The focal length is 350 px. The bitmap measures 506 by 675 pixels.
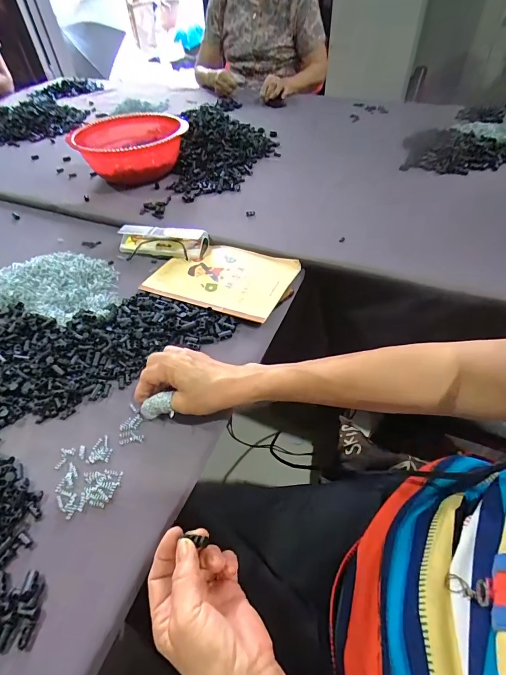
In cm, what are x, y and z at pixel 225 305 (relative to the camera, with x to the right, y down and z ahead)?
(-3.8, -4.6, 49.5)

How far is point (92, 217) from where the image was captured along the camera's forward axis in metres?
0.705

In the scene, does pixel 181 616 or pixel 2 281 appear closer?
pixel 181 616

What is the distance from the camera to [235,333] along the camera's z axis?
1.540 ft

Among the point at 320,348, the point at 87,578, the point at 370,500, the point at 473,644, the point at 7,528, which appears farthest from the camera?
the point at 320,348

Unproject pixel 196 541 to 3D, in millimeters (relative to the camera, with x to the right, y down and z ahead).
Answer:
(-45, 163, 282)

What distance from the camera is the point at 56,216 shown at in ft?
2.375

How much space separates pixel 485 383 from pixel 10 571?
435mm

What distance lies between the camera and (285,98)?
1162 millimetres

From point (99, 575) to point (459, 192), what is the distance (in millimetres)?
935

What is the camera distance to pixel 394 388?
342mm

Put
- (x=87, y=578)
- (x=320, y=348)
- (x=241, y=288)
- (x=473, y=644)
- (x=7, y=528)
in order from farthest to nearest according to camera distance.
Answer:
(x=320, y=348), (x=241, y=288), (x=7, y=528), (x=87, y=578), (x=473, y=644)

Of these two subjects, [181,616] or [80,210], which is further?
[80,210]

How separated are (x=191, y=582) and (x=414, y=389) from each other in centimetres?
25.0

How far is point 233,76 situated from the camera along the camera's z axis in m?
1.273

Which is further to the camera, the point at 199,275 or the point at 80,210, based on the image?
the point at 80,210

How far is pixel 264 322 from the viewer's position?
472mm

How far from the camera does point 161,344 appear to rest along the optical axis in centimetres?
45.9

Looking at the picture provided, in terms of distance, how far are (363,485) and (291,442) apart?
510 millimetres

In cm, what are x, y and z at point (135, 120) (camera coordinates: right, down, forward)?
(-27.5, -51.0, 82.6)

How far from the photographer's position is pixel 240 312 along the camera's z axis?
48.4cm

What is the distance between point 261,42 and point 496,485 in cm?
157.6

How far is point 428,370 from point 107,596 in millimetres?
335
